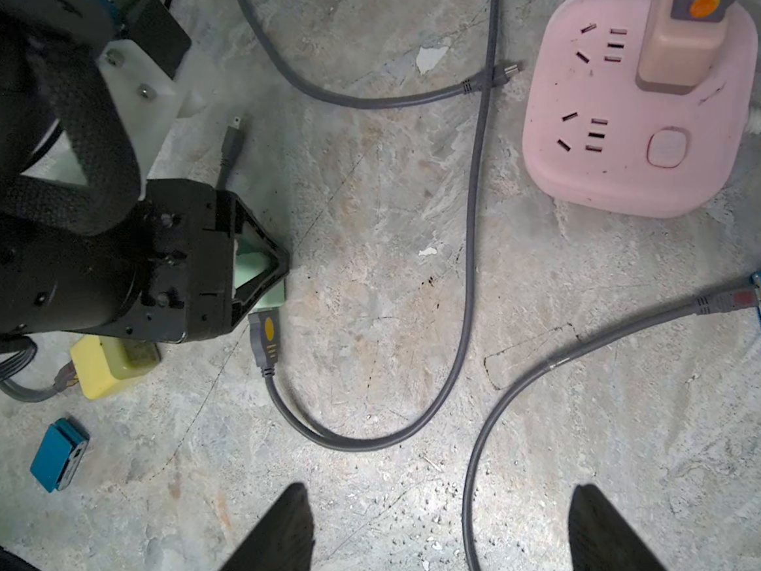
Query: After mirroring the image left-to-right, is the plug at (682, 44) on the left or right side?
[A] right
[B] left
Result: B
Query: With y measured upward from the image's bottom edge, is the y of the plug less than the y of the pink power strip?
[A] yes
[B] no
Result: B
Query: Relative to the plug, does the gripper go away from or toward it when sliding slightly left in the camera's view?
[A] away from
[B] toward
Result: A
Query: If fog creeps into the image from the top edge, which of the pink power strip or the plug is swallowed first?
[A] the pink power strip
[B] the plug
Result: B
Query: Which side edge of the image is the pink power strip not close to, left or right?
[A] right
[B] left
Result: B
